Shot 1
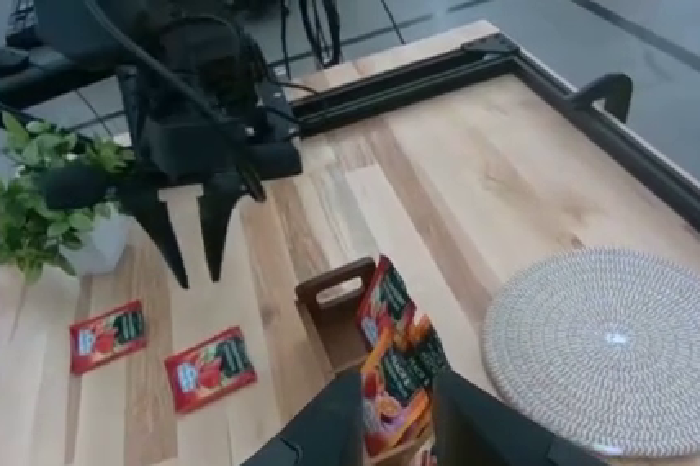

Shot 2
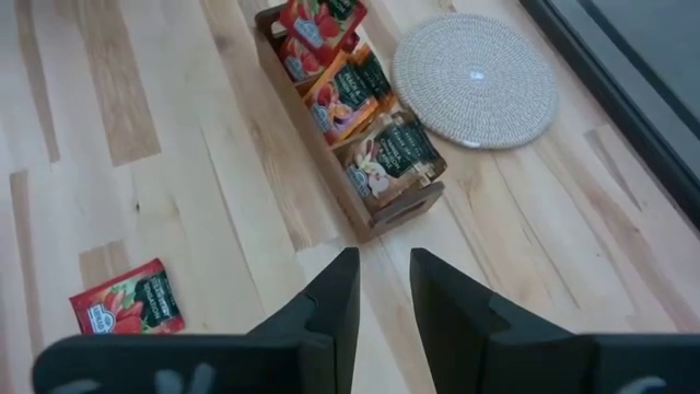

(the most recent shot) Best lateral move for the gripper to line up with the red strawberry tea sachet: left.
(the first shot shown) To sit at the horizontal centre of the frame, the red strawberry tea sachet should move right.
